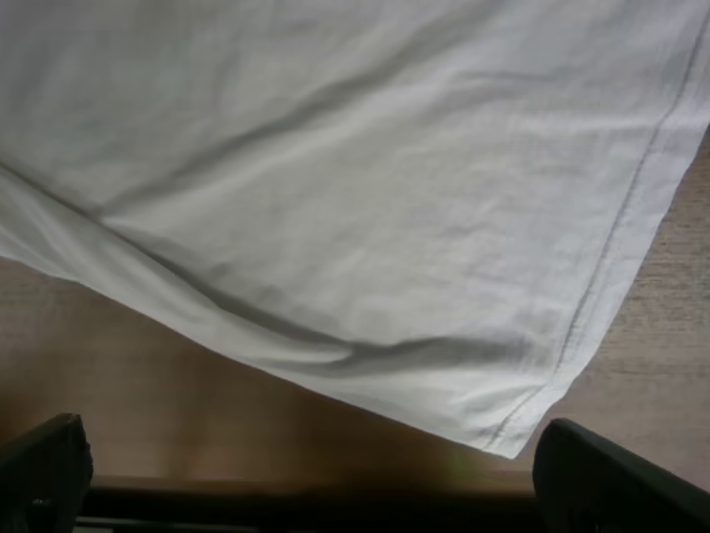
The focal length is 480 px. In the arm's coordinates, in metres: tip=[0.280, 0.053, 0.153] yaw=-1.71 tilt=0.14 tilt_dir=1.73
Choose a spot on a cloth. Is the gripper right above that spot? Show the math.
Cloth: at (357, 182)
Where the gripper would land: (359, 187)
Error right in the picture ~ -0.001 m
Error up in the picture ~ 0.002 m
Picture right, in the arm's axes = (cos(yaw), sin(yaw)) = (cos(-1.71), sin(-1.71)) = (-0.139, -0.990)
Picture up, in the arm's axes = (-sin(yaw), cos(yaw)) = (0.990, -0.139)
Move = error right * picture right + error up * picture up = -0.001 * (-0.139, -0.990) + 0.002 * (0.990, -0.139) = (0.002, 0.001) m
Target = tip + move = (0.280, 0.053) + (0.002, 0.001) = (0.282, 0.054) m
Distance to move = sqrt(0.002**2 + 0.001**2) = 0.002 m
Lined up (within 0.02 m)? 0.002 < 0.02, so yes
